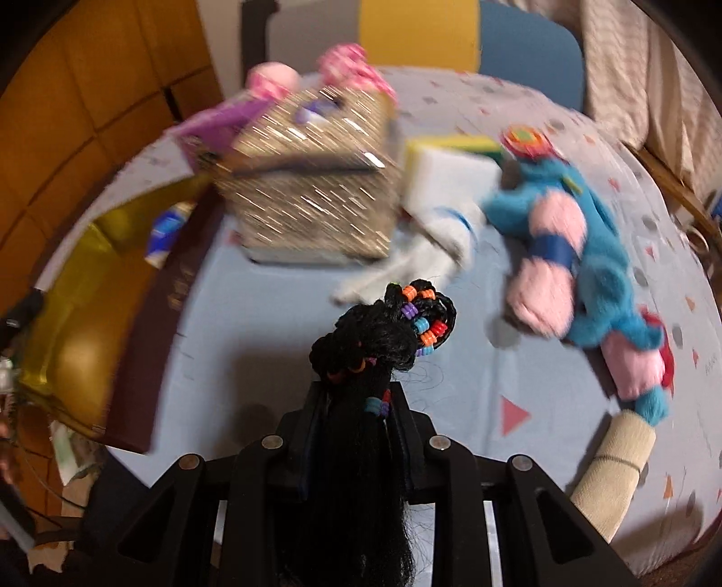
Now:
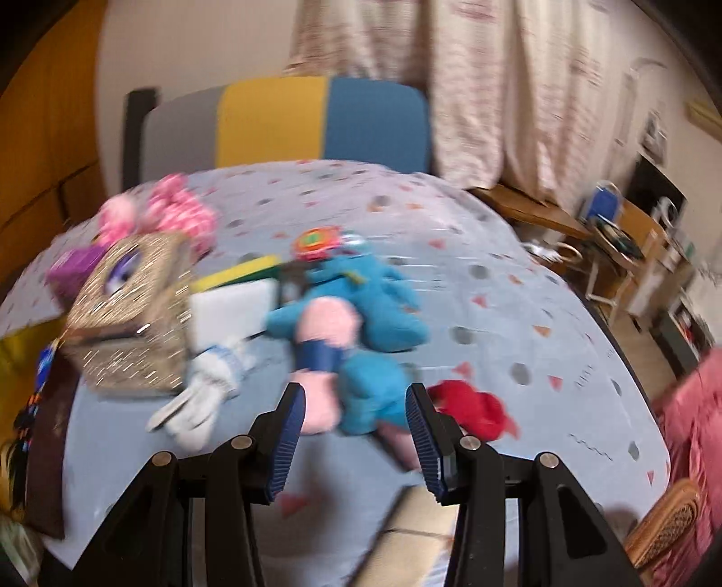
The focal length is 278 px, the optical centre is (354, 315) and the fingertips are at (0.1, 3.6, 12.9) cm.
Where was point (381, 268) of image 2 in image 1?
[586, 185]
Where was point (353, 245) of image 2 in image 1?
[561, 154]
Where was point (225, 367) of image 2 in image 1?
[462, 232]
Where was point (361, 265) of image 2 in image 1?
[574, 175]
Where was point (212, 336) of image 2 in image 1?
[441, 197]
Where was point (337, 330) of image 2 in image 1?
[574, 226]
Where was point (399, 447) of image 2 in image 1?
[621, 366]
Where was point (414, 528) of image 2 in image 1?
[623, 457]
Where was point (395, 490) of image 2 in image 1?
[600, 416]
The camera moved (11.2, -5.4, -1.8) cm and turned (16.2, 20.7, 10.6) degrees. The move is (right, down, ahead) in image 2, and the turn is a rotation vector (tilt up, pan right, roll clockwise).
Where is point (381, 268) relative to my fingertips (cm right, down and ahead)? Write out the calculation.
Match in image 1: (586, 185)
Lens distortion: too large to triangulate
Depth by eye ≈ 33.8 cm
Right of the camera = (x − centre x) × depth / focal length = (381 − 354) × 33.8 / 278 = 3.3 cm
Down from the camera = (y − centre y) × depth / focal length = (268 − 315) × 33.8 / 278 = -5.7 cm
Offset = (right, down, depth) − fingertips = (3.3, -5.7, 33.8) − (0.1, 3.6, 12.9) = (3.2, -9.3, 20.9) cm
Would closing now pinch that exact spot? no
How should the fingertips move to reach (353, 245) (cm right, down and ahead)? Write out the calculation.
Match in image 1: (561, 154)
Lens distortion: too large to triangulate
Depth by eye ≈ 34.1 cm
Right of the camera ≈ -0.2 cm
Down from the camera ≈ -8.8 cm
Offset = (right, down, depth) − fingertips = (-0.2, -8.8, 34.1) − (0.1, 3.6, 12.9) = (-0.3, -12.4, 21.2) cm
Would closing now pinch that exact spot? no
